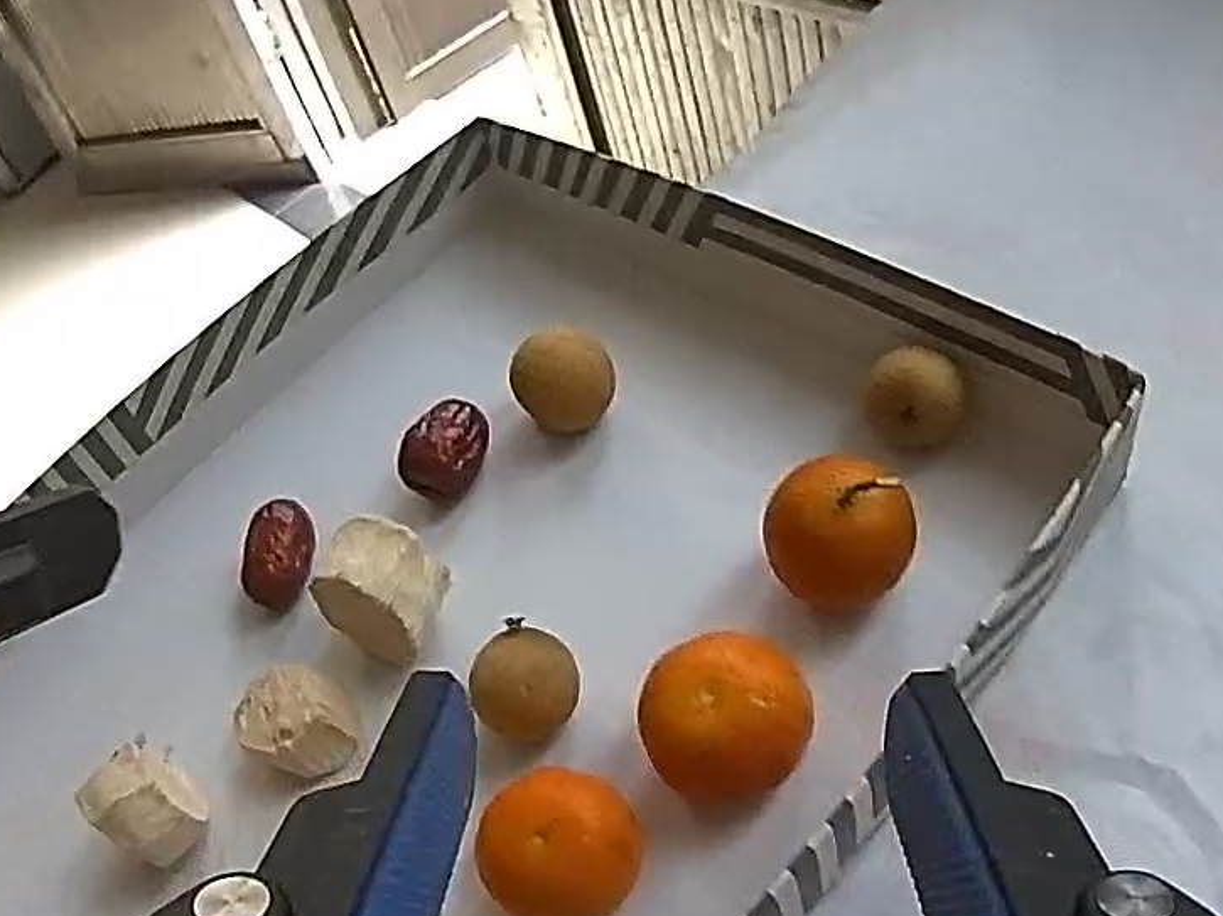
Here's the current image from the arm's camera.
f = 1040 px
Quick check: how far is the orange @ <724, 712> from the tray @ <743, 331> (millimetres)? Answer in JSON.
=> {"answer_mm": 124}
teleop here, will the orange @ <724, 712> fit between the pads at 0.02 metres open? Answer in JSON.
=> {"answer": false}
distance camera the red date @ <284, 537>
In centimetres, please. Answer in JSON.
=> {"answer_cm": 25}
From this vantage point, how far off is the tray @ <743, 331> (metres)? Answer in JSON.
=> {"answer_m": 0.28}
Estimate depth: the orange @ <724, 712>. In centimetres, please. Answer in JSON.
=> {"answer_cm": 19}
